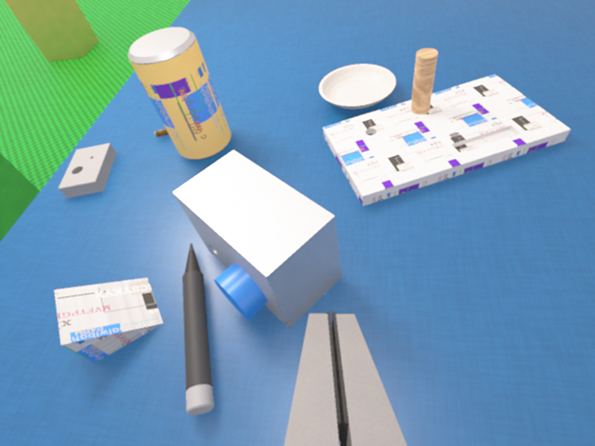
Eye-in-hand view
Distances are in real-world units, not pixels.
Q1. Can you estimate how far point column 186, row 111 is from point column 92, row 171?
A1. 5.5 inches.

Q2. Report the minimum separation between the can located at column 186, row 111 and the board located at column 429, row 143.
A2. 4.4 inches.

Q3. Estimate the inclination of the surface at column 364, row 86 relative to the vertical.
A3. 89°.

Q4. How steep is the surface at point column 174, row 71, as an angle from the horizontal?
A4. 90°.

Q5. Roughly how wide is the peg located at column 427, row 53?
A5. 0.8 inches.

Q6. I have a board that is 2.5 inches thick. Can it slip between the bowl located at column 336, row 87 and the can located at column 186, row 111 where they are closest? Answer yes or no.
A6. Yes.

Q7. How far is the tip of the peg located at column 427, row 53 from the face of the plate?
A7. 2.4 inches.

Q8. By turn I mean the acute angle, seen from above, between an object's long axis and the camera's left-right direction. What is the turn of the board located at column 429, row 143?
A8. 16°.

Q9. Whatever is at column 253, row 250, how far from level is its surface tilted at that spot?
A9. 0°.

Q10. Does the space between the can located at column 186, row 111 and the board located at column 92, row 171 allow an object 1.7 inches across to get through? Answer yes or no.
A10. Yes.

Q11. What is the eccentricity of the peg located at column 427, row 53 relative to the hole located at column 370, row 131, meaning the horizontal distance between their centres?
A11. 2.4 inches.

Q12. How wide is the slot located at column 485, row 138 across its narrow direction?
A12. 0.5 inches.

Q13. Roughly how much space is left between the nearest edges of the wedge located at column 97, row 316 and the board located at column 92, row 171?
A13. 5.8 inches.

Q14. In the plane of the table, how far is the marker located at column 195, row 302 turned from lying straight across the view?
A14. 76°.

